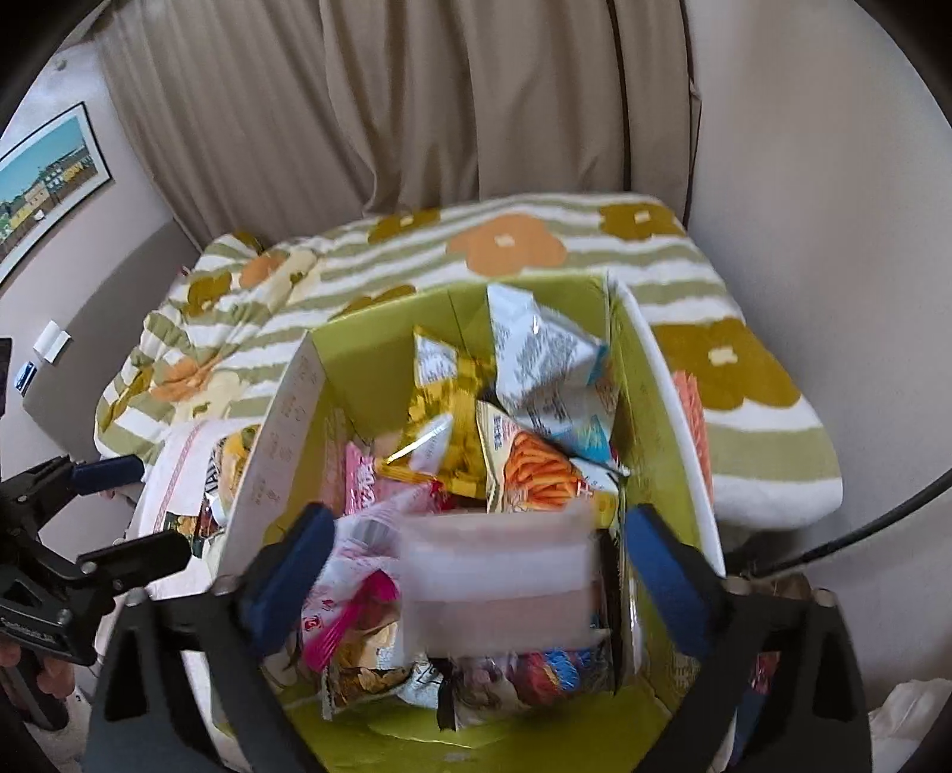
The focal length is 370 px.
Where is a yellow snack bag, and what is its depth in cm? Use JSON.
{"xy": [441, 436], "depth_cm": 23.0}
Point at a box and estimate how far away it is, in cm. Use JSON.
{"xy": [348, 379], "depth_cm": 29.1}
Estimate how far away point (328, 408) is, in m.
0.28
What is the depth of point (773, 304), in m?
0.64
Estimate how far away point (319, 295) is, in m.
0.91
